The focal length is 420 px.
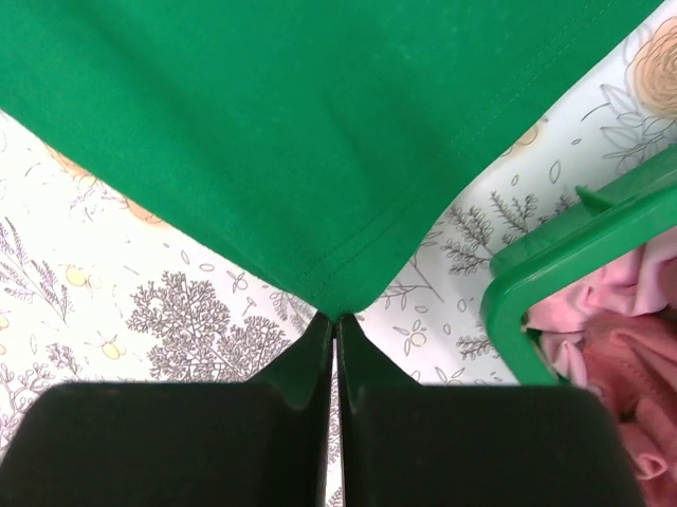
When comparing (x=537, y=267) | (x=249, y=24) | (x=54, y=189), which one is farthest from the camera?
(x=54, y=189)

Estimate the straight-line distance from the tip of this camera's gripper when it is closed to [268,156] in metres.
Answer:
0.075

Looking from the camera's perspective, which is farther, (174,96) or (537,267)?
(174,96)

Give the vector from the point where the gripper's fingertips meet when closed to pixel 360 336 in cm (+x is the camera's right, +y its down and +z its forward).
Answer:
(0.7, 0.1, -4.0)

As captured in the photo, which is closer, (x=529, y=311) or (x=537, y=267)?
(x=537, y=267)

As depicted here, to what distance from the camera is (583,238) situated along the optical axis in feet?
0.451

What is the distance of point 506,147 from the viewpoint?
18.2 centimetres

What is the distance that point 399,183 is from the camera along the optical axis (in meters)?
0.186

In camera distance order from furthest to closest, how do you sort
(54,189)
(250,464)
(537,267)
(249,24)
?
(54,189)
(249,24)
(537,267)
(250,464)

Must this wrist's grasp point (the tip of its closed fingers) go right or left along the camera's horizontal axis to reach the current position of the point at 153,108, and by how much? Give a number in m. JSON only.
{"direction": "left", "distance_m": 0.074}

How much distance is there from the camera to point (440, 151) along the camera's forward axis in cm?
18.4

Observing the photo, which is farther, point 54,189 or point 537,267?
point 54,189

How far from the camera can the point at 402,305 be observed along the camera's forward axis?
215 millimetres

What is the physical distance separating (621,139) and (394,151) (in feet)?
0.325

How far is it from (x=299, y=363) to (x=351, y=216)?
0.101 metres

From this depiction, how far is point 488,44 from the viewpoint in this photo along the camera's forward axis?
0.555ft

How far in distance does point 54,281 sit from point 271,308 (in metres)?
0.121

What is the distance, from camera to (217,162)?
17.2 centimetres

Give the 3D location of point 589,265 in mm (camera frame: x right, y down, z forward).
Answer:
(84, 2, 138)

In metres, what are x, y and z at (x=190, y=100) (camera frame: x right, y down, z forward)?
(-0.062, -0.066, 0.174)

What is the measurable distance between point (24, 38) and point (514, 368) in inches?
9.08

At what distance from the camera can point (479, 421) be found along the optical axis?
0.104ft

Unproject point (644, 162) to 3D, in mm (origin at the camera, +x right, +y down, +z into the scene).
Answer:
(134, -42, 180)

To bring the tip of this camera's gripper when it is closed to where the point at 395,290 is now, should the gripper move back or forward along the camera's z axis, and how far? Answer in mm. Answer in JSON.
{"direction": "forward", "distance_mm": 63}

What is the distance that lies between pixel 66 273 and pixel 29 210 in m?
0.037

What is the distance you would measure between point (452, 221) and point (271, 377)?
0.460ft

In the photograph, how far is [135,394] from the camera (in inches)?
1.32
